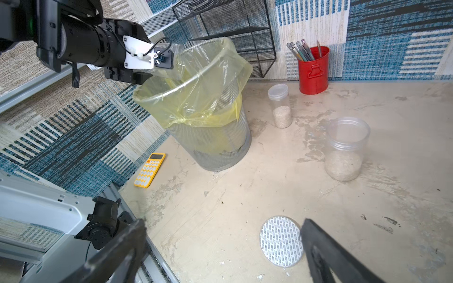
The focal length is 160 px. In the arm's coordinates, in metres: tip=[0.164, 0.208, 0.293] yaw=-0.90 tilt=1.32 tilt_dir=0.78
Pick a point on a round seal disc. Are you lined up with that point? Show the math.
Round seal disc: pixel (280, 241)
Spot straight below the gripper: below the image
Error right in the image ~ 0.009 m
Error up in the image ~ 0.076 m
Image right, in the arm's axes = (cos(yaw), sin(yaw)) = (cos(-0.90), sin(-0.90)) = (0.622, -0.783)
Image up, in the arm's axes = (-sin(yaw), cos(yaw)) = (0.783, 0.622)
Move = error right * image right + error up * image up = 0.009 * (0.622, -0.783) + 0.076 * (0.783, 0.622) = (0.065, 0.040) m
New position = tip + move = (0.164, 0.208) + (0.065, 0.040) = (0.229, 0.248) m
Distance to move = sqrt(0.065**2 + 0.040**2) = 0.076 m
Lined up (within 0.02 m)? 0.076 >= 0.02, so no
